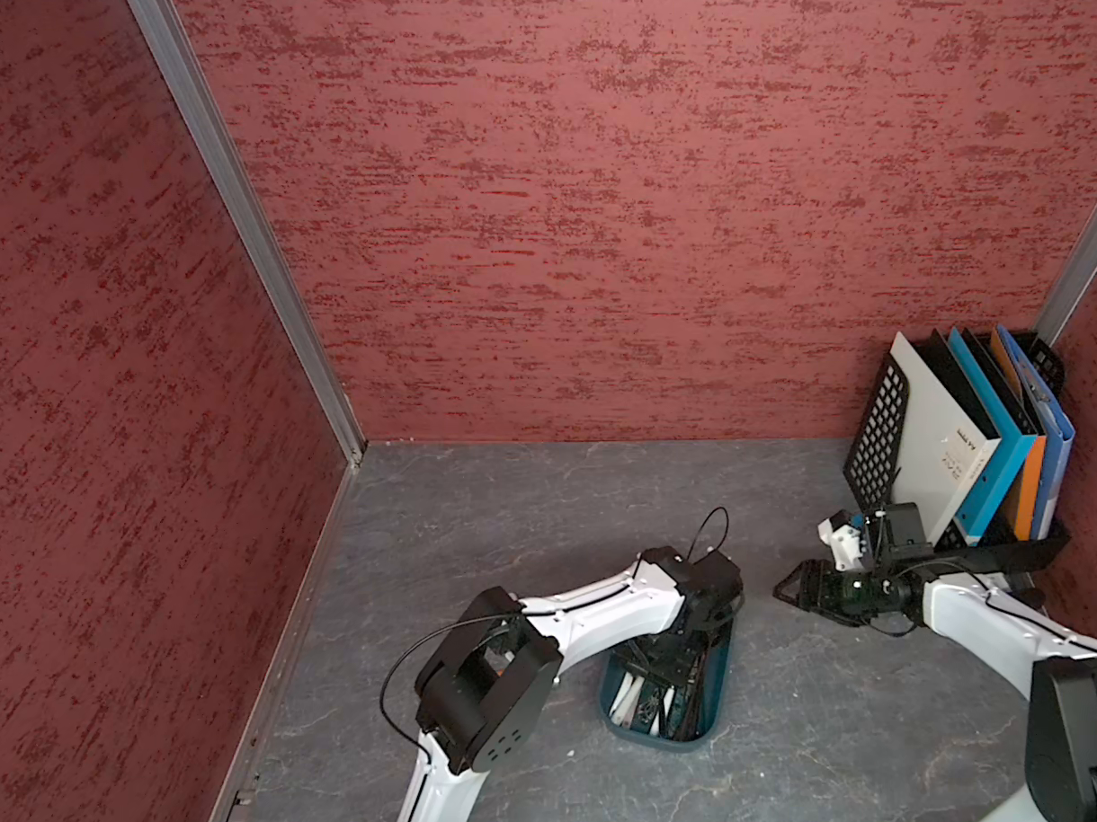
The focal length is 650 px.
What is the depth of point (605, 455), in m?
1.22
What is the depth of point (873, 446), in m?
1.07
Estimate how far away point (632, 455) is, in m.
1.22
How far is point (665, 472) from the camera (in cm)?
120.3
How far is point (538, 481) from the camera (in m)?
1.18
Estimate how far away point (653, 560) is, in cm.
67.9
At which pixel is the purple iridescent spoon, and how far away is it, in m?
(711, 632), 0.936 m
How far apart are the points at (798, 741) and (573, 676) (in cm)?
32.4
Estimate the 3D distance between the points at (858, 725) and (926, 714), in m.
0.10
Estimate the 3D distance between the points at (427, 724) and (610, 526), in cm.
59.3
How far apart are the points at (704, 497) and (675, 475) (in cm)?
6.9
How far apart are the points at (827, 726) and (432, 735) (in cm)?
56.5
